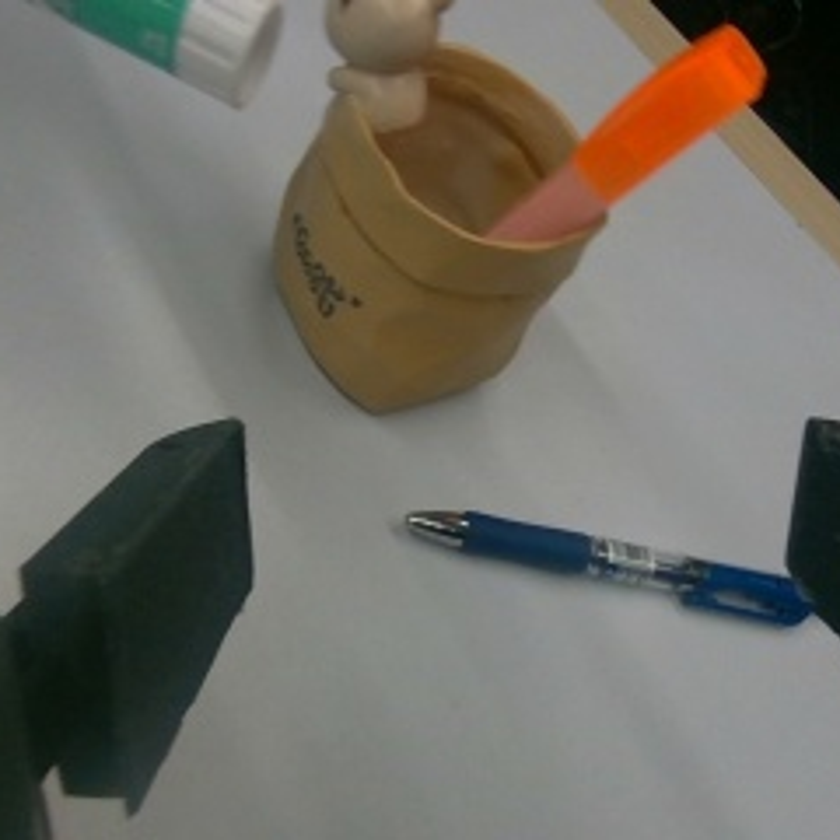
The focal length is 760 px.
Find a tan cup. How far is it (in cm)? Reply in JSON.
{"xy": [411, 295], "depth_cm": 18.6}
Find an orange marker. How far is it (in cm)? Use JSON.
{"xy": [705, 82], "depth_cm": 15.4}
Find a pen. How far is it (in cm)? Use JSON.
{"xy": [747, 593], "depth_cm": 23.3}
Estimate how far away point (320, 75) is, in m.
0.307
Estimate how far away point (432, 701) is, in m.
0.190
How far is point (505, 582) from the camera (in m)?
0.215
